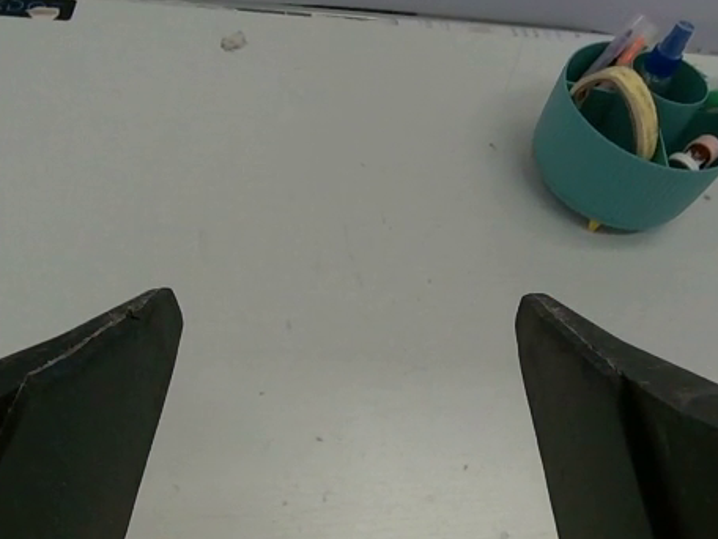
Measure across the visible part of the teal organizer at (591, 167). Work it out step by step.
Physical span ≈ 14.5 cm
Opposite edges: (563, 203), (692, 67)
Span in the image = √((692 - 563)² + (203 - 67)²) = 187 px
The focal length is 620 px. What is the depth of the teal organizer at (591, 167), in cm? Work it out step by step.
Distance from the camera = focal length × physical span / span in the image = 620 × 14.5 / 187 = 48.1 cm
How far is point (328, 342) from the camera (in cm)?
42.8
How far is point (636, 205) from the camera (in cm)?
47.9
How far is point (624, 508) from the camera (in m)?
0.09
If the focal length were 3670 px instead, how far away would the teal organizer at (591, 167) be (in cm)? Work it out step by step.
Distance from the camera = focal length × physical span / span in the image = 3670 × 14.5 / 187 = 284.6 cm
